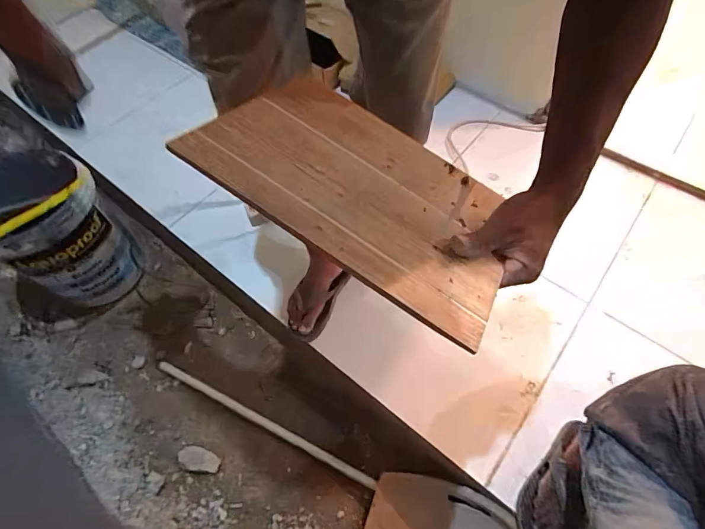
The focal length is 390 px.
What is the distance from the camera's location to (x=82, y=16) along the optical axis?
164.7 centimetres

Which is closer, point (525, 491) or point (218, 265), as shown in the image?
point (525, 491)

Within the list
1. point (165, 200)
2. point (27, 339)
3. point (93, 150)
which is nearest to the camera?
point (27, 339)

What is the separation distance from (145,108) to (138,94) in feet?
0.195

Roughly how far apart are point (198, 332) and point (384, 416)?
23.01 inches

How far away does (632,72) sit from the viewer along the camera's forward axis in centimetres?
36.5

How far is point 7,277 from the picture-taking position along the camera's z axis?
4.052 ft

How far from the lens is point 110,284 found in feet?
3.778

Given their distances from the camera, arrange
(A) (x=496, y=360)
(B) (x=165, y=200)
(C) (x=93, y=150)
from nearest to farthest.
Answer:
(A) (x=496, y=360) < (C) (x=93, y=150) < (B) (x=165, y=200)

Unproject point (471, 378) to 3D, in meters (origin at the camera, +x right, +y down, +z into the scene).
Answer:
(0.275, 0.264, 0.897)

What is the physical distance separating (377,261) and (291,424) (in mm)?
832

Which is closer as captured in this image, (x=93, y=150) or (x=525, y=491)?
(x=525, y=491)

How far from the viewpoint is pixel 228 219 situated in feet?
3.558

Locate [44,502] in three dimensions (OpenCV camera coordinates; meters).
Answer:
(-0.550, 0.425, 0.693)

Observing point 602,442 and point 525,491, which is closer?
point 602,442

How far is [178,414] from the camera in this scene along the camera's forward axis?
3.322 feet

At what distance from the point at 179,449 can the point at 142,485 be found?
0.101 m

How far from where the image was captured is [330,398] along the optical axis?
1.059 metres

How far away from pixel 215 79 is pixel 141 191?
1271mm

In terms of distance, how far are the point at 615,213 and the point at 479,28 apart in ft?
2.056

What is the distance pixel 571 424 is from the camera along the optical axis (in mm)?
753

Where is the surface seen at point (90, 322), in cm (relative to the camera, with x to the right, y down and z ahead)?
(-78.2, 17.4, 115.5)

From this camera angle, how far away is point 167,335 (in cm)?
113.7
